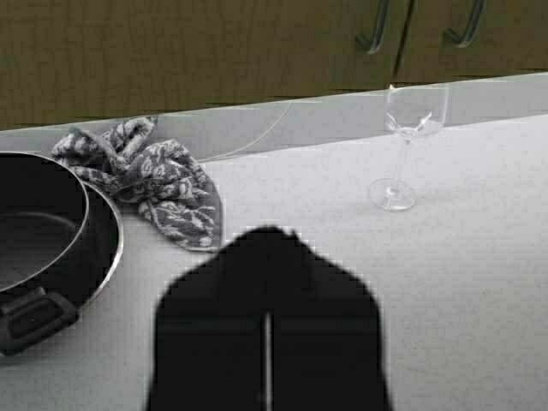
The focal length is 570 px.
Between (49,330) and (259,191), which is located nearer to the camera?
(49,330)

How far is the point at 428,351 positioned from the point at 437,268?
134mm

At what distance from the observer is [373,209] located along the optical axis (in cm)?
82.2

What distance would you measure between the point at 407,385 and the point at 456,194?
34.9cm

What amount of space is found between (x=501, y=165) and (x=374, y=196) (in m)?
0.235

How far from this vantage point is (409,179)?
87.7 cm

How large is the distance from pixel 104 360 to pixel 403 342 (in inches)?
13.32

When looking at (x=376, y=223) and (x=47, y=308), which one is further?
(x=376, y=223)

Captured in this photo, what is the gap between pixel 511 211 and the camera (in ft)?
2.742

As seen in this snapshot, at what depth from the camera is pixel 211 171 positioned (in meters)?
0.861

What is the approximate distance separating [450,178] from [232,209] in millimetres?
347

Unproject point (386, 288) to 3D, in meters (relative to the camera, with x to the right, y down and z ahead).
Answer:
(0.139, 0.084, 0.717)

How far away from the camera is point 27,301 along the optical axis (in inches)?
21.53

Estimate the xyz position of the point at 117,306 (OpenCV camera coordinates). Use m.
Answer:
(-0.189, 0.100, 0.674)

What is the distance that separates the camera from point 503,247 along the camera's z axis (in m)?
0.781

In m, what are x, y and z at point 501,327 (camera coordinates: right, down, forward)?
(0.270, 0.127, 0.681)

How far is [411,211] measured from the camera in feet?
2.703

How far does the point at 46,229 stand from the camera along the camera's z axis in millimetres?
689

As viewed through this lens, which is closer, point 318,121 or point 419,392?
point 419,392

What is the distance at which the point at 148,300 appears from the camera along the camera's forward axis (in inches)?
26.87

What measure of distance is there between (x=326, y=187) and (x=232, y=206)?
14.7 centimetres
